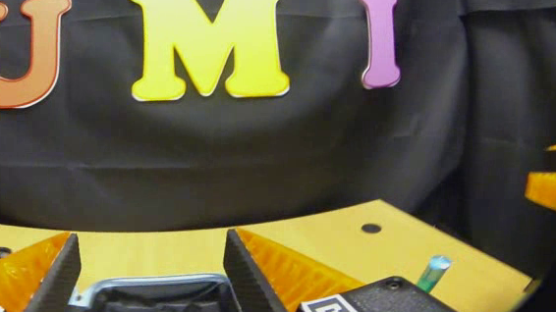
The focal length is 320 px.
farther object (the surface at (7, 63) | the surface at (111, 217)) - The surface at (111, 217)
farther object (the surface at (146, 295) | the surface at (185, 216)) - The surface at (185, 216)
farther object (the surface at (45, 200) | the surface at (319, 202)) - The surface at (319, 202)
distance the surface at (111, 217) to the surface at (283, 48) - 59.5 centimeters
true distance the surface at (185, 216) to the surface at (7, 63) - 57.7 centimeters
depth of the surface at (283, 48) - 69.0 centimeters
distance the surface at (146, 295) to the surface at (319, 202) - 53.8 centimeters
